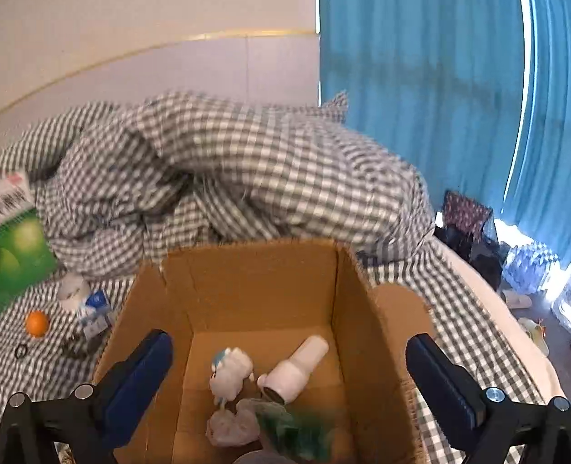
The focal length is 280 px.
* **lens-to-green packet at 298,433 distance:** 22.6cm
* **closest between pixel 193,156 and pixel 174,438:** pixel 174,438
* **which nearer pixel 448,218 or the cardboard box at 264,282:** the cardboard box at 264,282
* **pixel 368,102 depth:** 131.9cm
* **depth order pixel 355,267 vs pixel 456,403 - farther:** pixel 355,267
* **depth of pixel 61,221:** 48.8cm
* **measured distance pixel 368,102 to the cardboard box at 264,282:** 130.6cm
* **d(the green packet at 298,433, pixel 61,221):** 62.8cm
